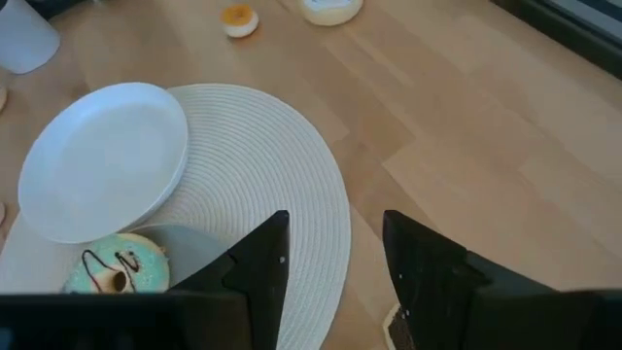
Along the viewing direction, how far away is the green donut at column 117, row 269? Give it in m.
0.27
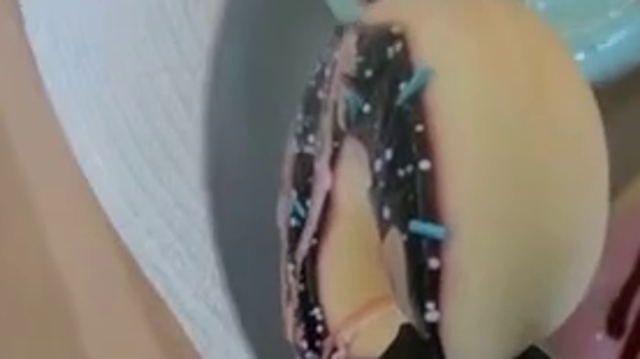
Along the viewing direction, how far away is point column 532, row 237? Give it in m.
0.09
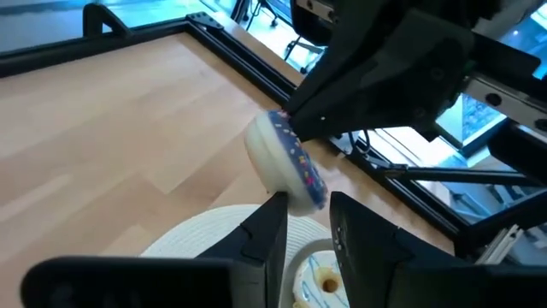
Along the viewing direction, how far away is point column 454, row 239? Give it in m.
0.58
